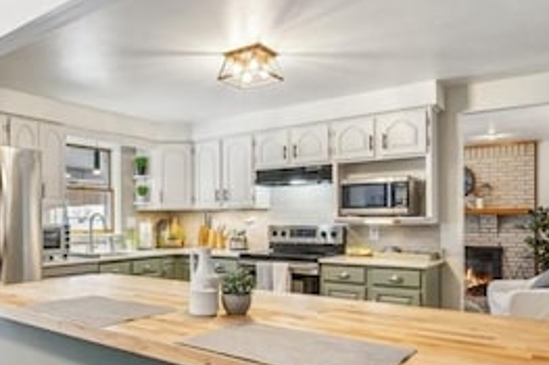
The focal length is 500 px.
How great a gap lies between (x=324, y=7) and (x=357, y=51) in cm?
82

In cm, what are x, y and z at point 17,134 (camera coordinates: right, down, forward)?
(-218, -41, 390)

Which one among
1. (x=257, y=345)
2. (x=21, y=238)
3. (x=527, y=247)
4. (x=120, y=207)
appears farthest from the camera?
(x=527, y=247)

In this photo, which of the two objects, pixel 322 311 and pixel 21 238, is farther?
pixel 21 238

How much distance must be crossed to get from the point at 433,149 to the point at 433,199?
0.41 metres

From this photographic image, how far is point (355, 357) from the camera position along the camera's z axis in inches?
47.6

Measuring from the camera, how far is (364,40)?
11.1 ft

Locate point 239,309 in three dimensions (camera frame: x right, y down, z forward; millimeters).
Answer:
(-131, 417, 1623)

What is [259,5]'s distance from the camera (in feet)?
8.80

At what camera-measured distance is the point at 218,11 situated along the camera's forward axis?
106 inches

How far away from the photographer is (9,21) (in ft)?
6.58

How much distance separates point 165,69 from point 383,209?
2.20 meters

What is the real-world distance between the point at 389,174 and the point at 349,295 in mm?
1178

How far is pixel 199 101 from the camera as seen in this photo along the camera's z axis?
15.5 feet

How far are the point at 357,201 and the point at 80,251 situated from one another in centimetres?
271

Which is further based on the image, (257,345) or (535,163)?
(535,163)

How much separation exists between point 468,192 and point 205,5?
22.5 ft

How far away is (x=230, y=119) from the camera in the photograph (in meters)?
5.54

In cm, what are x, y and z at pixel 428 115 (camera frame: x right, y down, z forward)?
(114, -51, 453)

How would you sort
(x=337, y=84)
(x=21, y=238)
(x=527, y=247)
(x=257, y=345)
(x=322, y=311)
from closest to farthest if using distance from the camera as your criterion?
(x=257, y=345), (x=322, y=311), (x=21, y=238), (x=337, y=84), (x=527, y=247)

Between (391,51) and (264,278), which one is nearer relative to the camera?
(391,51)

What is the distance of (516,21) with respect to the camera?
3310mm

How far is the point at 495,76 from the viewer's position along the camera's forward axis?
454cm
